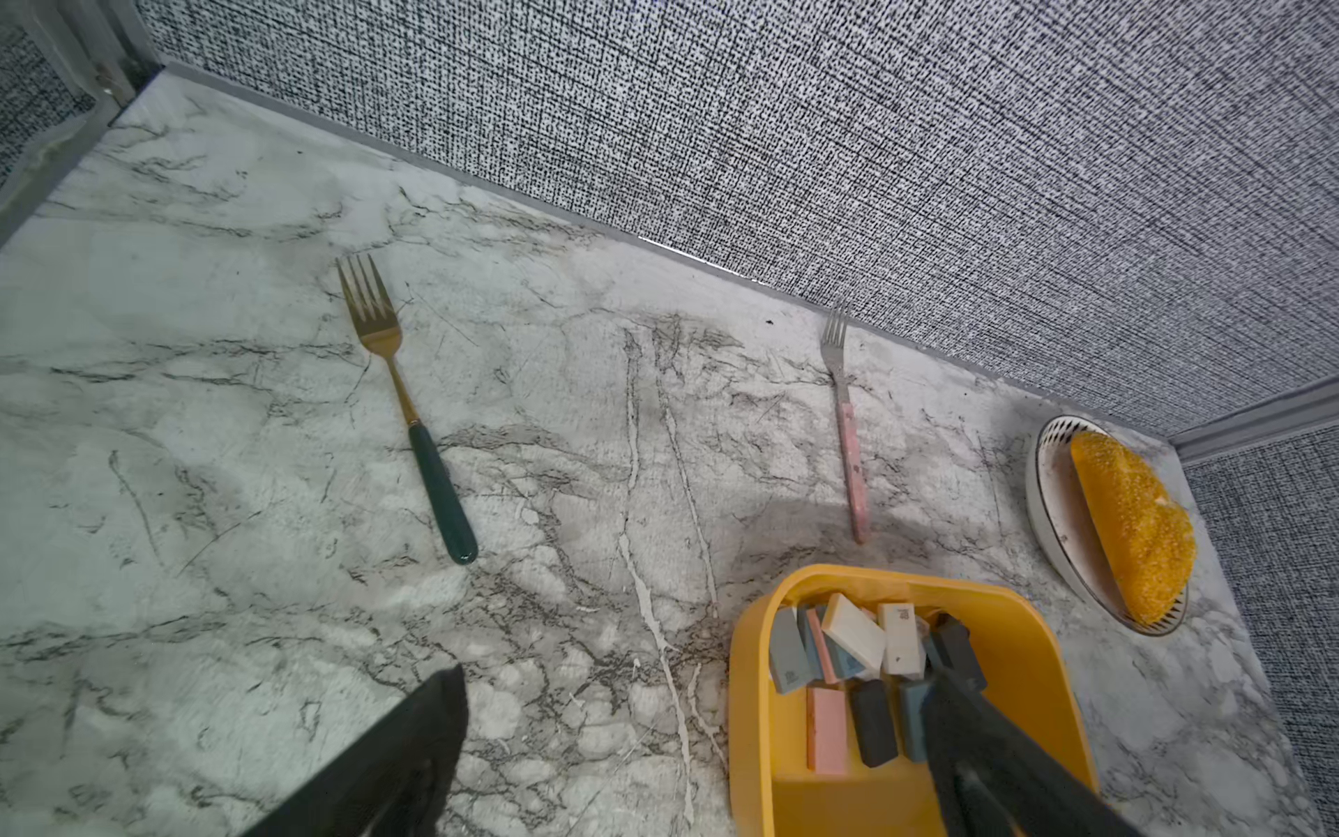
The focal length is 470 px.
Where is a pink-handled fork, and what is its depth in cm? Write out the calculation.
Location: (834, 329)
Edge pixels: (830, 312), (858, 543)
Span in pixels = sqrt((858 - 830)^2 + (543 - 312)^2) = 233 px
Real span: about 20.4 cm
Distance from the camera = focal length * real span / span in pixels = 470 * 20.4 / 233 = 41.2 cm
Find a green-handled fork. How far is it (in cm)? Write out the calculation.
Location: (365, 291)
Edge pixels: (352, 257), (461, 563)
Span in pixels = sqrt((461 - 352)^2 + (563 - 257)^2) = 325 px
Real span: about 20.0 cm
Distance from the camera = focal length * real span / span in pixels = 470 * 20.0 / 325 = 28.9 cm
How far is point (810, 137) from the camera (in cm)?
35.9
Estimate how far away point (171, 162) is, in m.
0.284
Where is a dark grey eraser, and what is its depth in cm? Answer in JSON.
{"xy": [788, 658], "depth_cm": 29.3}
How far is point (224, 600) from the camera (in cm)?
22.2
